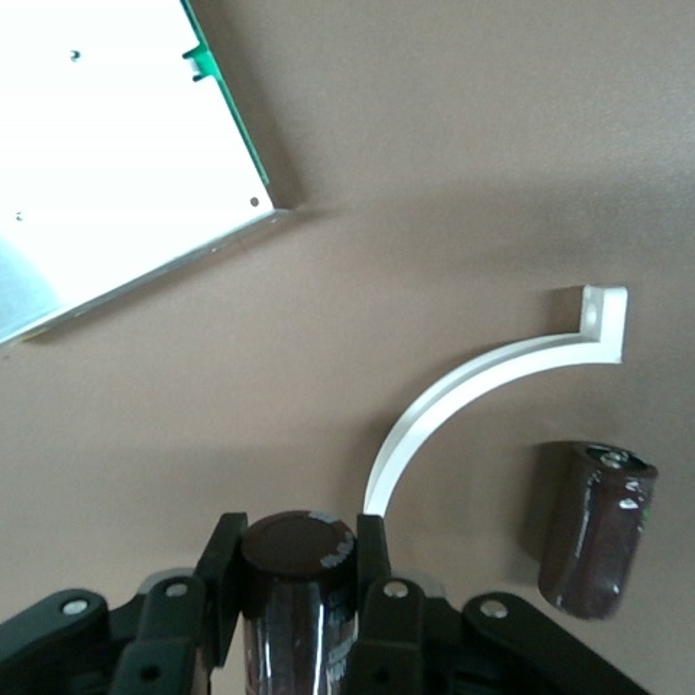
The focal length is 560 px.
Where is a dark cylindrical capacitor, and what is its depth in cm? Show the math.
Pixel: (605, 495)
Endpoints: (571, 613), (618, 449)
Size in the image = √((618 − 571)² + (613 − 449)²) = 171 px
Real size ≈ 6.5 cm
Depth = focal length × real size / size in the image = 560 × 6.5 / 171 = 21.3 cm
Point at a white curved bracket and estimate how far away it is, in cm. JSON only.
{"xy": [598, 343], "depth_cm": 18.8}
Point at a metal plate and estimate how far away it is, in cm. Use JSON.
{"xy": [55, 158], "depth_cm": 17.7}
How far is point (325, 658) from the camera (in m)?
0.135
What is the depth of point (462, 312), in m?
0.215
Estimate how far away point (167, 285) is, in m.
0.222
